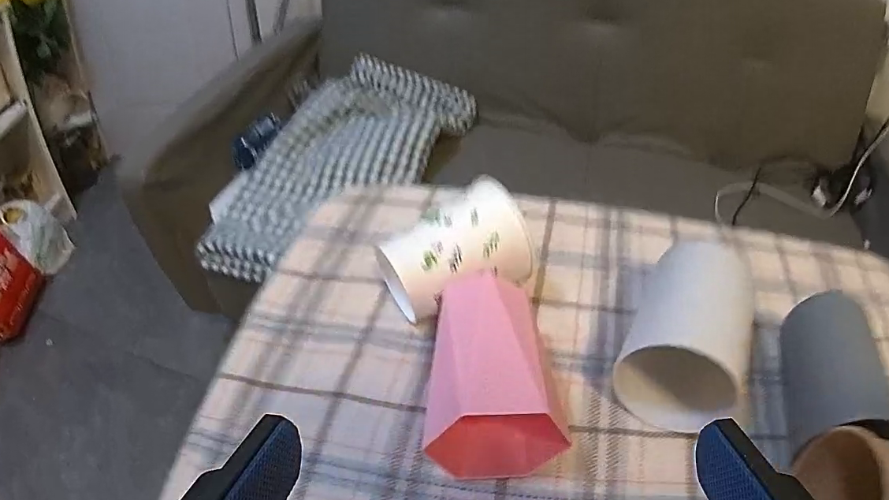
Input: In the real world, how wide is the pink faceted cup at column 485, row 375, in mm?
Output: It measures about 56 mm.
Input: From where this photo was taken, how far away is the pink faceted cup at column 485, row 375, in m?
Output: I'd say 0.209 m.
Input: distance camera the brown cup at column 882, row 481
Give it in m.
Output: It's 0.146 m away.
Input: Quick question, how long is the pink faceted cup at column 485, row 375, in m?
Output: close to 0.109 m
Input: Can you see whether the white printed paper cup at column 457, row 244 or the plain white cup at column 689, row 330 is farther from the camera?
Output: The white printed paper cup, by depth.
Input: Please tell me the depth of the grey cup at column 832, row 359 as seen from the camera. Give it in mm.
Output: The depth is 221 mm.
